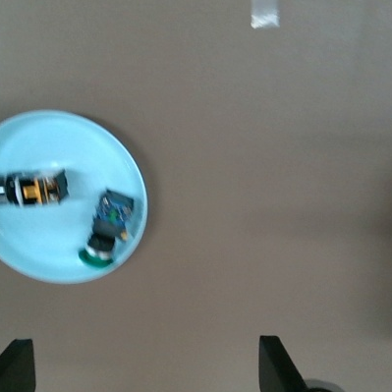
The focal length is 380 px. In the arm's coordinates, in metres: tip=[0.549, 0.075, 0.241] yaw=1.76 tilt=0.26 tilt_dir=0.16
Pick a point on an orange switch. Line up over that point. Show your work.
Orange switch: pixel (30, 189)
Going straight down, the gripper lands at: (163, 178)
Offset right in the image ≈ -0.129 m
Offset up in the image ≈ 0.002 m
Image right, in the arm's axes = (cos(yaw), sin(yaw)) = (cos(1.76), sin(1.76)) = (-0.188, 0.982)
Image up, in the arm's axes = (-sin(yaw), cos(yaw)) = (-0.982, -0.188)
Move = offset right · image right + offset up · image up = -0.129 · (-0.188, 0.982) + 0.002 · (-0.982, -0.188) = (0.022, -0.127) m
Goal = tip + move = (0.549, 0.075) + (0.022, -0.127) = (0.571, -0.052) m
Distance to move = √(0.022² + (-0.127)²) = 0.129 m
Lined up to begin with (within 0.02 m)? 0.129 ≥ 0.02, so no
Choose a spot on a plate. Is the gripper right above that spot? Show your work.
Plate: pixel (42, 251)
Going straight down, the gripper lands at: (163, 178)
Offset right in the image ≈ -0.137 m
Offset up in the image ≈ -0.080 m
Image right, in the arm's axes = (cos(yaw), sin(yaw)) = (cos(1.76), sin(1.76)) = (-0.188, 0.982)
Image up, in the arm's axes = (-sin(yaw), cos(yaw)) = (-0.982, -0.188)
Move = offset right · image right + offset up · image up = -0.137 · (-0.188, 0.982) + (-0.080) · (-0.982, -0.188) = (0.104, -0.119) m
Goal = tip + move = (0.549, 0.075) + (0.104, -0.119) = (0.653, -0.044) m
Distance to move = √(0.104² + (-0.119)²) = 0.158 m
Lined up (within 0.02 m)? 0.158 ≥ 0.02, so no
